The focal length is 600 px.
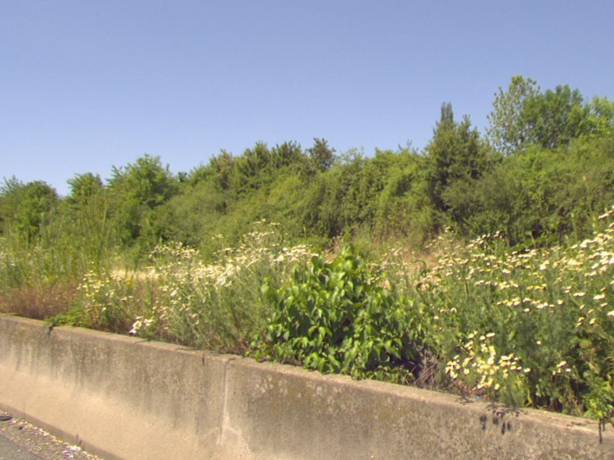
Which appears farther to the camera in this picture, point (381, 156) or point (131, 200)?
point (131, 200)

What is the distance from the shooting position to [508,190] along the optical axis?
27060 millimetres

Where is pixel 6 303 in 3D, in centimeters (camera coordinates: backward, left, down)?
(-702, 325, 78)

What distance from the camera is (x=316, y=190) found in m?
39.1

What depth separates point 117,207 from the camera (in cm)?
5557

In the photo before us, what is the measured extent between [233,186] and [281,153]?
16.0 feet

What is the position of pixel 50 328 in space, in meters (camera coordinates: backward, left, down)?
(-5.72, 2.29, 0.87)

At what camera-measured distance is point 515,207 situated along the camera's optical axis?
2615 centimetres

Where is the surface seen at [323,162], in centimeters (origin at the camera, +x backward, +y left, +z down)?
(-4085, -124, -444)

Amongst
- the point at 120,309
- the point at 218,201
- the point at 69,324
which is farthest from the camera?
the point at 218,201

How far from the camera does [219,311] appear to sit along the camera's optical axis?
16.5 ft

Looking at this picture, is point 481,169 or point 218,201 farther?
point 218,201

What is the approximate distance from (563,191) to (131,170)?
45.4 m

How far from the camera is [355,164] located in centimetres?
3791

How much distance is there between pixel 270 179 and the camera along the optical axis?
46.2 meters

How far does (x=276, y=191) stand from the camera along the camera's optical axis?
41.0m

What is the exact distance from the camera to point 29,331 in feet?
19.6

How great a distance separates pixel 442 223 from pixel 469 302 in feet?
81.4

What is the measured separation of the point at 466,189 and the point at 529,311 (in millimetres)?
24674

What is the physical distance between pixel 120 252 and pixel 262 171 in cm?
1756

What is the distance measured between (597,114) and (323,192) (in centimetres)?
1773

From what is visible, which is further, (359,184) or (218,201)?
(218,201)

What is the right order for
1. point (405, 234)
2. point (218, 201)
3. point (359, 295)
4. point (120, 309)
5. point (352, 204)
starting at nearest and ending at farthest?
point (359, 295) < point (120, 309) < point (405, 234) < point (352, 204) < point (218, 201)
